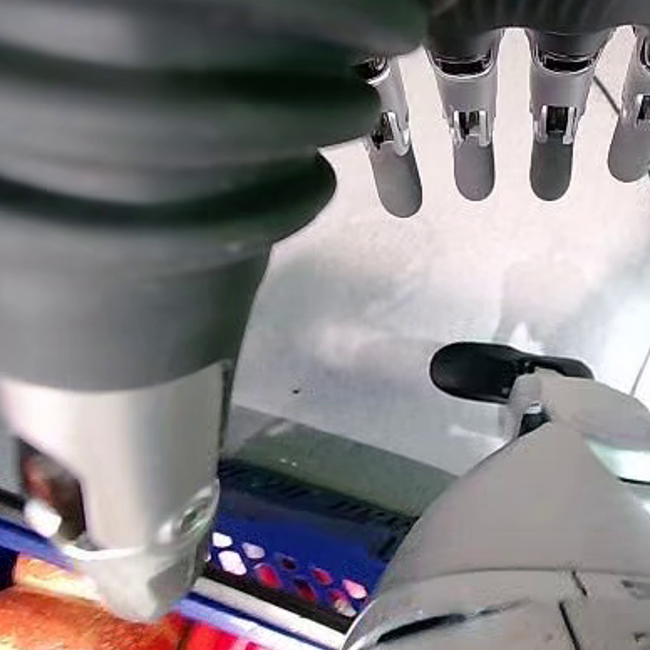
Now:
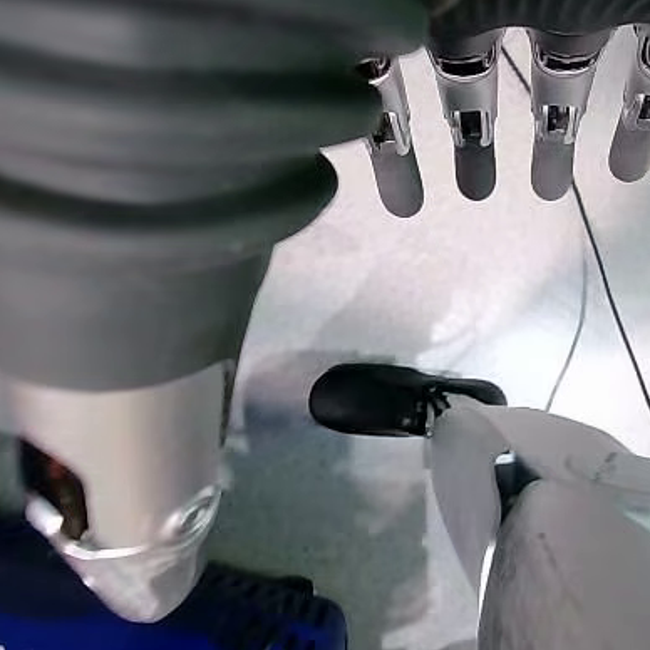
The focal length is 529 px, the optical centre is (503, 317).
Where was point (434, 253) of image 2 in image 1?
[527, 247]
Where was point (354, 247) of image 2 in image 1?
[459, 245]
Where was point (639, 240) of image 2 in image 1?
out of view
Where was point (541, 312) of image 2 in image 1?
[627, 295]
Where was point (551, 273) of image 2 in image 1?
[636, 258]
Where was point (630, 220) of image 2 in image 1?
out of view
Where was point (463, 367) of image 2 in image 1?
[554, 346]
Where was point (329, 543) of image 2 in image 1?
hidden
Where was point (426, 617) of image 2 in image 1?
hidden
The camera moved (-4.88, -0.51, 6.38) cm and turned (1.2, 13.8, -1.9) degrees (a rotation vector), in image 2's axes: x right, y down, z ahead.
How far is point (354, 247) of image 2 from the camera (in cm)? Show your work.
Match in image 1: (459, 245)
Lens distortion: small
Corrected for the turn = (459, 245) rotated by (-1.2, -13.8, 1.9) degrees = (328, 249)
Disparity in x = 328 - 354 = -26 px
Pixels from centre = 328 - 503 = -175 px
Depth = (focal length * move right - pixels from centre * move ahead) / disparity = (529 * (-4.88) - (-175) * 6.38) / (-26) = (-2581.52 - (-1116.5)) / (-26) = -1465.02 / (-26) = 56.3 cm
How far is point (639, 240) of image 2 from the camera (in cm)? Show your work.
Match in image 1: out of view, so can't triangulate
Depth by eye ≈ 58.7 cm
